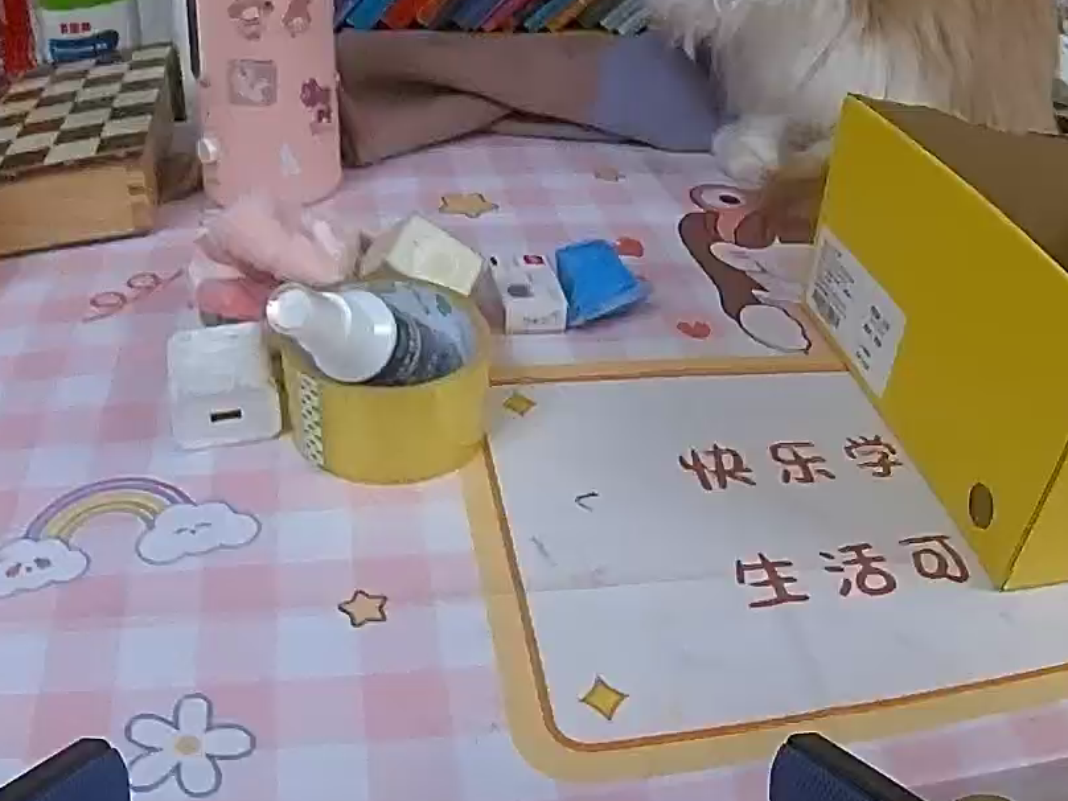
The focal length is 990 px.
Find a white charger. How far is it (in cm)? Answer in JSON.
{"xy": [221, 387], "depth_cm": 38.6}
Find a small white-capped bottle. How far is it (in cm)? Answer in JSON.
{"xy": [362, 327], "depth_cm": 34.6}
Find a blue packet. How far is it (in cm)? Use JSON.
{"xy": [596, 280], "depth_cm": 47.7}
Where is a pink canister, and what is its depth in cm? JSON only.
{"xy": [266, 62], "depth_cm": 51.3}
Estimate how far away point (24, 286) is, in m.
0.51
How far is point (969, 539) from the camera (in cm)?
36.1
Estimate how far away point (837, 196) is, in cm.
44.9
